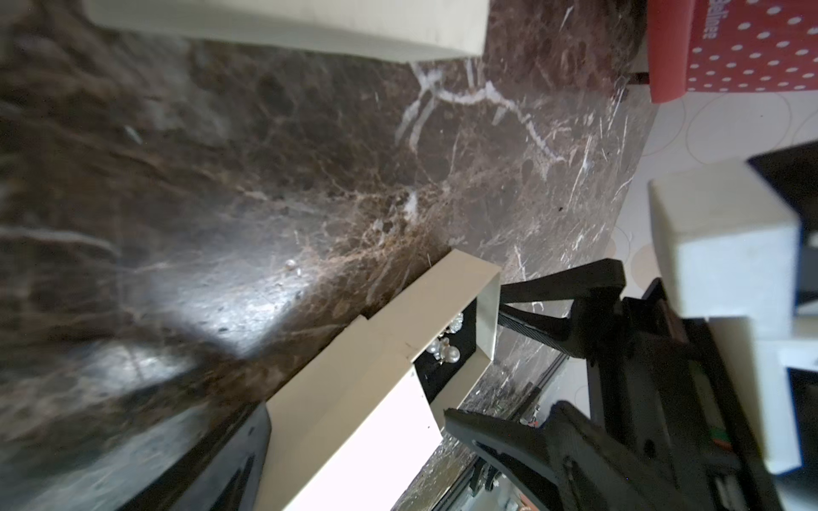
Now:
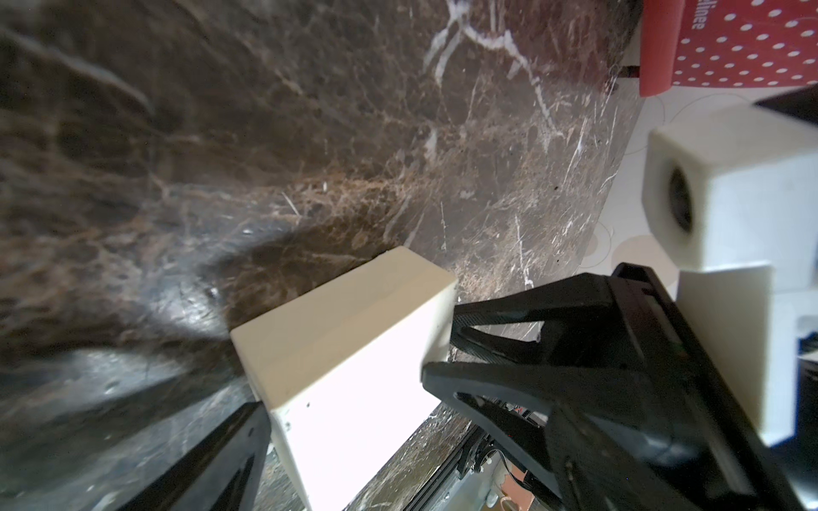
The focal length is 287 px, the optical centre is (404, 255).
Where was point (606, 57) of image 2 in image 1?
[609, 73]
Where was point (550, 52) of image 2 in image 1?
[541, 86]
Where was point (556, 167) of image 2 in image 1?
[558, 190]
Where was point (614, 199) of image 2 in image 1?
[632, 203]
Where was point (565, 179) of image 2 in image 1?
[570, 198]
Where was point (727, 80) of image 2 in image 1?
[747, 85]
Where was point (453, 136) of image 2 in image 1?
[435, 193]
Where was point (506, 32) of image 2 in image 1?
[487, 83]
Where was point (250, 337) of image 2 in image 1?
hidden
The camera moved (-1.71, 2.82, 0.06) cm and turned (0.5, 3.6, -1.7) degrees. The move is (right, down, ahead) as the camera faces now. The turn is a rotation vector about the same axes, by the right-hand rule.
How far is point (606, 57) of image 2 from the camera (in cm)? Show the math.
Same point in image 1: (609, 73)
Lens distortion: small, but non-square pixels can throw off triangulation
Depth ≈ 26.2 cm
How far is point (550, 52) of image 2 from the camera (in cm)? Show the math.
Same point in image 1: (541, 86)
Lens distortion: small, but non-square pixels can throw off triangulation
Depth ≈ 18.5 cm
